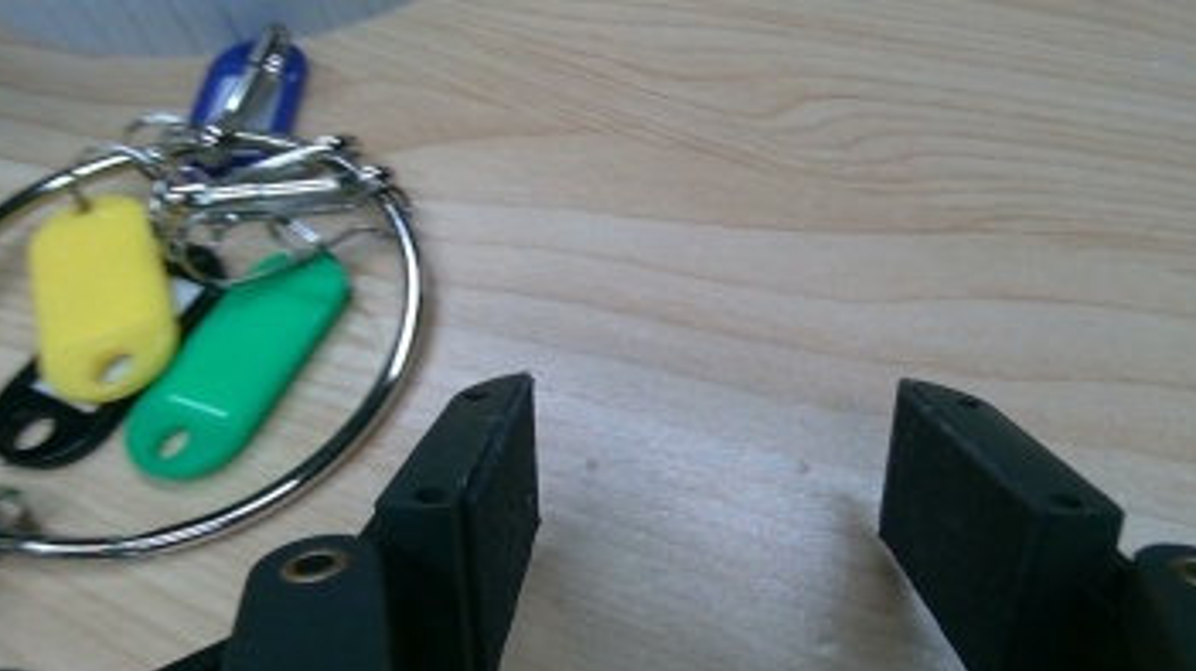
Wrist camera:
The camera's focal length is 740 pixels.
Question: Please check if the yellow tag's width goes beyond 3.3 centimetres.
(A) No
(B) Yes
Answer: (A)

